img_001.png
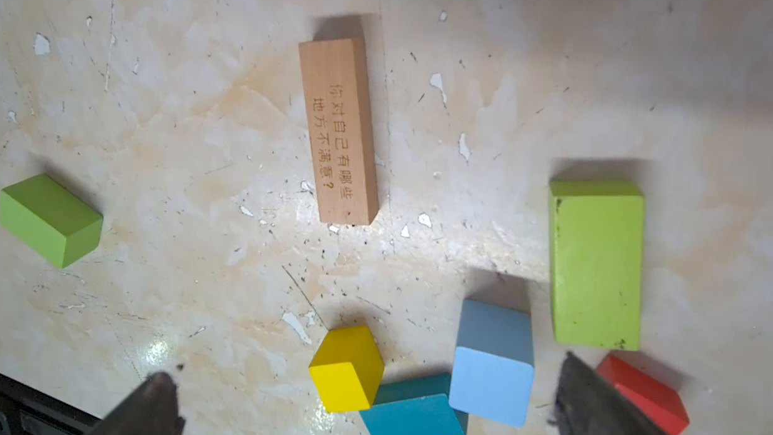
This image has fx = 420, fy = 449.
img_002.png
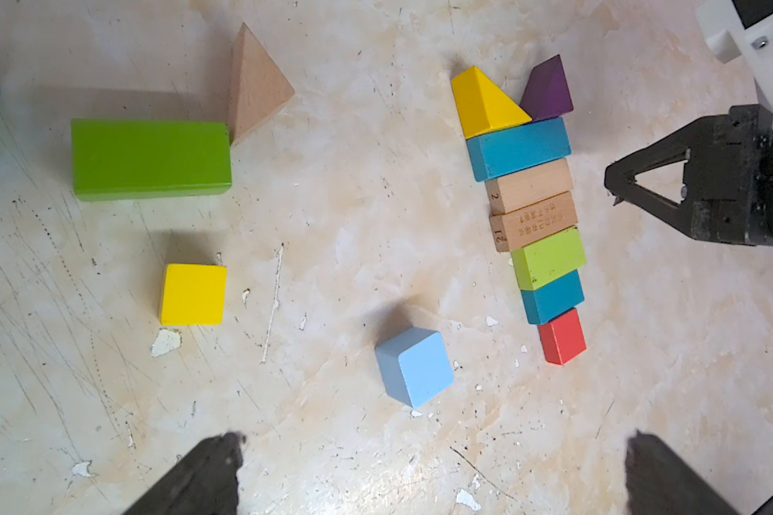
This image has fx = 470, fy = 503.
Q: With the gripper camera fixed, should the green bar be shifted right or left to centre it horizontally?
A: Right.
